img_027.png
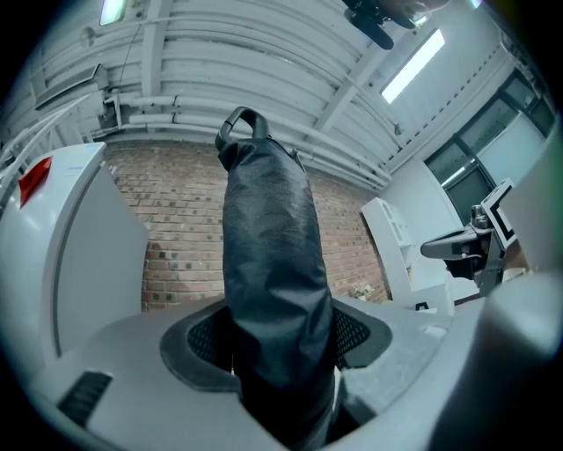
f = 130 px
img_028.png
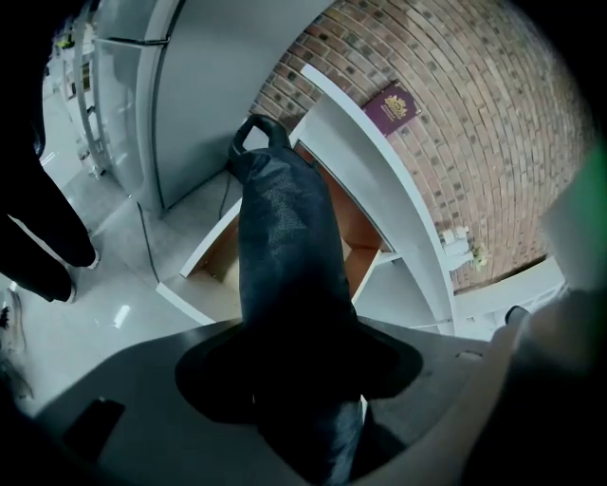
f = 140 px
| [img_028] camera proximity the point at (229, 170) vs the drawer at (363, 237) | the drawer at (363, 237) |
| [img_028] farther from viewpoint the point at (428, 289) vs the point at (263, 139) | the point at (263, 139) |
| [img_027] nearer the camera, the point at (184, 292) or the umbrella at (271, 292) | the umbrella at (271, 292) |
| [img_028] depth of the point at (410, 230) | 228 mm |
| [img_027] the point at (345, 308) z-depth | 78 mm |
